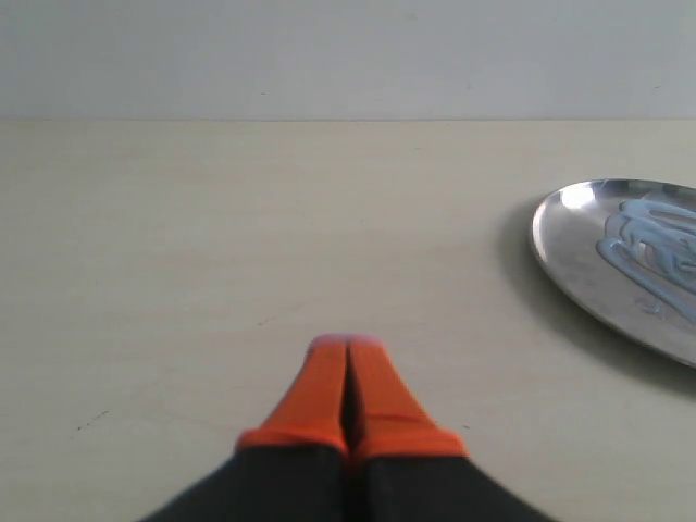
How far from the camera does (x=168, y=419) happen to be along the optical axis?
30.6 centimetres

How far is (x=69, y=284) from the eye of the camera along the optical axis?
39.6 cm

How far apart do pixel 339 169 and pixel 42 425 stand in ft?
1.155

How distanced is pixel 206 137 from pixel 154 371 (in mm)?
343

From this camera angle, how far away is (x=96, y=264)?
41.6 centimetres

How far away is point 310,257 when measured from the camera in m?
0.433

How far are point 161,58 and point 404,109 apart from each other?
11.36 inches

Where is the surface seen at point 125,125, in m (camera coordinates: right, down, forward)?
(-0.257, -0.130, 0.629)

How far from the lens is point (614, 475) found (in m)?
0.287

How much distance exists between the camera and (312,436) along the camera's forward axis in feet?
0.255

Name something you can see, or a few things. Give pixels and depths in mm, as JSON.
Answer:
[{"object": "plate", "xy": [625, 262], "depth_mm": 445}]

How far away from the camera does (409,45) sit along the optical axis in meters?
0.622

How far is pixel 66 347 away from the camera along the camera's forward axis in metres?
0.347

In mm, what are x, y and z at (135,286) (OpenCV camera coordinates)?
(-155, 37, 396)

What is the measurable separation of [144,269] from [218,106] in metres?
0.291

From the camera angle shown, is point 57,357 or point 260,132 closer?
point 57,357

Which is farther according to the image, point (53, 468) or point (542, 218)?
point (542, 218)

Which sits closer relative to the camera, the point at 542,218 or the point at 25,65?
the point at 542,218
